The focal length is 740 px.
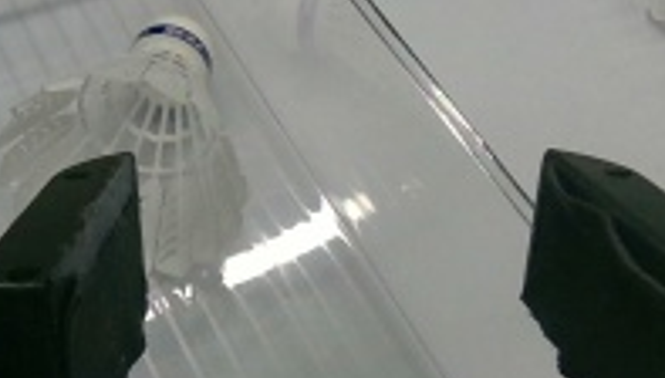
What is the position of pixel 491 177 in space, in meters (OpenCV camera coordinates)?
(0.053, -0.004, 0.251)

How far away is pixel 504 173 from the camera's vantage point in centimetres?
25.0

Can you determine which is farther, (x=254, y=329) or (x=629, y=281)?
(x=254, y=329)

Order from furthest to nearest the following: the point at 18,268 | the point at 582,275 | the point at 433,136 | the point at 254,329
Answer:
the point at 433,136 > the point at 254,329 > the point at 582,275 > the point at 18,268

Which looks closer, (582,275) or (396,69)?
(582,275)

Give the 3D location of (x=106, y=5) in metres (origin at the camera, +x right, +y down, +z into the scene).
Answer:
(-0.081, -0.066, 0.263)

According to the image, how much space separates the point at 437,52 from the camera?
27.8 centimetres

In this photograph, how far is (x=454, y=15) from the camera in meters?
0.29

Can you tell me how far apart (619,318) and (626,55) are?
0.755 feet

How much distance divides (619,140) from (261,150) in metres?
0.13

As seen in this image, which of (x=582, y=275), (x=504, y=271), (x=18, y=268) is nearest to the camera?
(x=18, y=268)

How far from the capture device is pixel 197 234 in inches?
8.37

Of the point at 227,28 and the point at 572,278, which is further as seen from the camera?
the point at 227,28

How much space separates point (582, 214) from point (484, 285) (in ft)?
0.45

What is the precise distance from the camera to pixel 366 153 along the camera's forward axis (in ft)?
0.81

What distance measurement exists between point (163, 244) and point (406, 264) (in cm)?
7.4

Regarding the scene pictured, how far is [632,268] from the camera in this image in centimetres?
8.6

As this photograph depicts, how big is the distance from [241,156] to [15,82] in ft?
0.26

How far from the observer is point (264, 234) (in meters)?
0.22

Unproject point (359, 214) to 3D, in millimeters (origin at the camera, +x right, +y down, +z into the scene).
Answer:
(8, 8, 234)

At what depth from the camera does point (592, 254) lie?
0.304 ft

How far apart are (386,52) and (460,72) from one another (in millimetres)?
28

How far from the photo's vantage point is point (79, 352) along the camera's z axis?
0.08 metres
